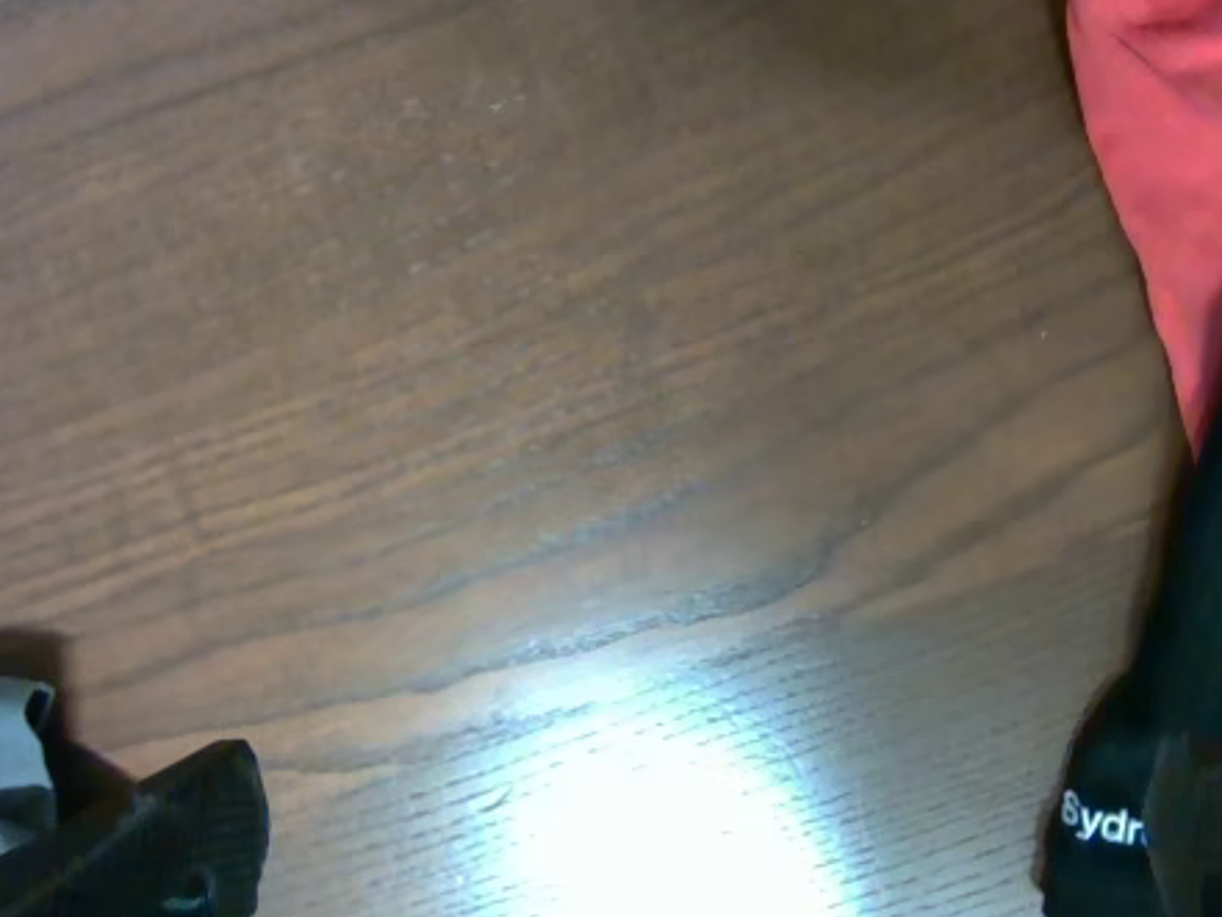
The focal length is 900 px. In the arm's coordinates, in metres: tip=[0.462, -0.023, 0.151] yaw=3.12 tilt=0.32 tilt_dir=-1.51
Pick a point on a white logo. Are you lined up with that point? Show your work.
White logo: pixel (1115, 824)
Where the gripper would land: (715, 548)
Gap right in the image ≈ 0.113 m
Gap up in the image ≈ -0.076 m
Image right, in the arm's axes = (cos(yaw), sin(yaw)) = (cos(3.12), sin(3.12)) = (-1.000, 0.022)
Image up, in the arm's axes = (-sin(yaw), cos(yaw)) = (-0.022, -1.000)
Move = gap right · image right + gap up · image up = 0.113 · (-1.000, 0.022) + (-0.076) · (-0.022, -1.000) = (-0.111, 0.078) m
Goal = tip + move = (0.462, -0.023) + (-0.111, 0.078) = (0.351, 0.055) m
Distance to move = √((-0.111)² + 0.078²) = 0.136 m
Lined up (within 0.02 m)? 0.136 ≥ 0.02, so no
